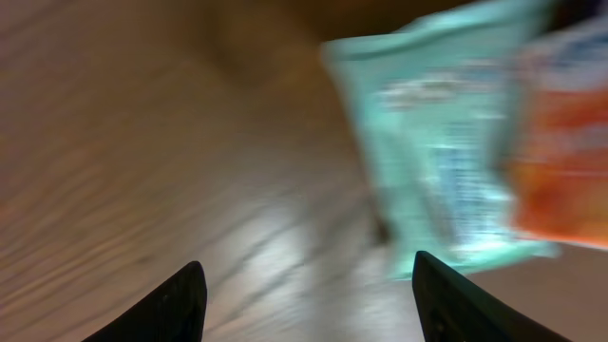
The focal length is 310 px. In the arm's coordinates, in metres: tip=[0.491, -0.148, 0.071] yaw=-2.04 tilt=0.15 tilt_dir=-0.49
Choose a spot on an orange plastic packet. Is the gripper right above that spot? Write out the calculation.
Orange plastic packet: pixel (558, 171)
Spot straight below the gripper: (301, 192)
Gap right in the image ~ 0.107 m
Gap up in the image ~ 0.024 m
Image right, in the arm's axes = (cos(yaw), sin(yaw)) = (cos(-2.04), sin(-2.04)) = (-0.452, -0.892)
Image up, in the arm's axes = (-sin(yaw), cos(yaw)) = (0.892, -0.452)
Move = gap right * image right + gap up * image up = 0.107 * (-0.452, -0.892) + 0.024 * (0.892, -0.452) = (-0.027, -0.106) m
Target = tip + move = (0.491, -0.148) + (-0.027, -0.106) = (0.464, -0.254) m
Distance to move = sqrt((-0.027)**2 + (-0.106)**2) = 0.109 m
Lined up (within 0.02 m)? 0.109 >= 0.02, so no
